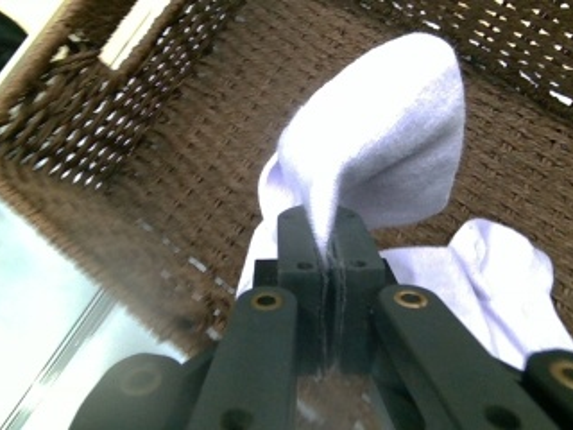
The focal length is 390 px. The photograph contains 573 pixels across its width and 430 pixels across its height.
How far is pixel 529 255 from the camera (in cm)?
24.7

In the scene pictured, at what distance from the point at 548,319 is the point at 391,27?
9.22 inches

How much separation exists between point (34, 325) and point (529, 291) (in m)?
0.353

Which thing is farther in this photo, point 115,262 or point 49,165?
point 49,165

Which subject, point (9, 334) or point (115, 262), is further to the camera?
point (9, 334)

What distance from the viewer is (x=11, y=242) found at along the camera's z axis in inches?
12.37

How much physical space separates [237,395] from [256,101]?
28.0 centimetres

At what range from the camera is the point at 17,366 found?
11.56 inches

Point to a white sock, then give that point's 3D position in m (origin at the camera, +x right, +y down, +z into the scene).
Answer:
(391, 135), at (0.026, -0.020, 0.096)

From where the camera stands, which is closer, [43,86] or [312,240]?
[312,240]

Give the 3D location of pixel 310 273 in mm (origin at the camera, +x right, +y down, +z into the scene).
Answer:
(5, 12, 78)

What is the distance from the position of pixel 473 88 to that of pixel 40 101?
0.286 metres

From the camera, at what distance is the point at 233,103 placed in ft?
1.010

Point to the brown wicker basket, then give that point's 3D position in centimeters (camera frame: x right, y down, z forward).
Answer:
(126,117), at (-11.5, -7.0, 27.6)

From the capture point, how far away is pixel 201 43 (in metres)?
0.304

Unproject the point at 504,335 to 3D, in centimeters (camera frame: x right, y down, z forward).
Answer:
(13.5, 7.5, 24.2)

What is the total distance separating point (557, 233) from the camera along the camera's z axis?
0.852ft

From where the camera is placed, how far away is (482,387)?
5.0cm

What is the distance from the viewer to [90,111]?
0.245 meters
